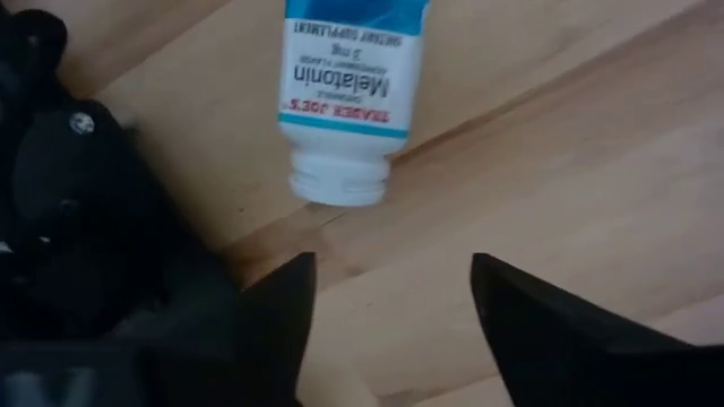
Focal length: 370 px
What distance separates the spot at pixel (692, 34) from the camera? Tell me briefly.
Close to 0.148 meters.
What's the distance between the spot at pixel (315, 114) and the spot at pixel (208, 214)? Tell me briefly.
Somewhere around 0.092 meters.
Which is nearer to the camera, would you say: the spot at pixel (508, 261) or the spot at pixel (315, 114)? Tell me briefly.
Going with the spot at pixel (315, 114).
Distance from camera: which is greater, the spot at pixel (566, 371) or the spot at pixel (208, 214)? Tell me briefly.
The spot at pixel (208, 214), it's more distant.
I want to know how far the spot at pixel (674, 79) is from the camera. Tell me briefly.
Around 0.154 meters.
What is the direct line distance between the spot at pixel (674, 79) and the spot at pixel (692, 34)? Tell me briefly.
Just about 0.017 meters.
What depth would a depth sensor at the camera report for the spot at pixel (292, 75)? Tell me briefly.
That's 0.124 meters.
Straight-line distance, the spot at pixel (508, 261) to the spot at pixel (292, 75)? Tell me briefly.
0.136 meters
